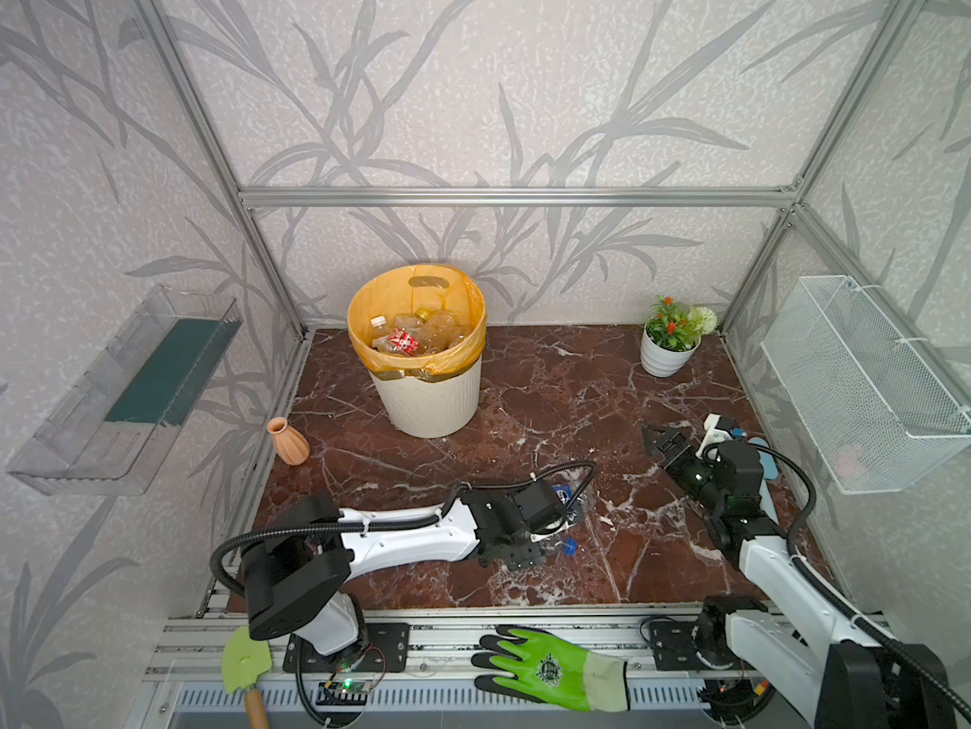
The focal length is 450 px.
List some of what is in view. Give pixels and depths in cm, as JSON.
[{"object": "green black work glove", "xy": [533, 665], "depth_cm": 71.5}, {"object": "potted plant red flowers", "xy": [674, 331], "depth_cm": 101.6}, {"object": "white wire mesh basket", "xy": [893, 431], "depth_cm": 61.7}, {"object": "terracotta ribbed vase", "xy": [288, 443], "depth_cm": 90.6}, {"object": "white ribbed trash bin", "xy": [428, 408], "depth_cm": 90.5}]
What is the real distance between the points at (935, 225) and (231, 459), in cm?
135.2
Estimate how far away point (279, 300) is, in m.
1.144
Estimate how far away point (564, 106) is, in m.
0.846
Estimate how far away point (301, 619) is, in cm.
44.6
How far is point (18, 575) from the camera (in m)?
0.543
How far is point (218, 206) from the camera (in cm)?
92.3
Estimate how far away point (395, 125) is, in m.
0.872
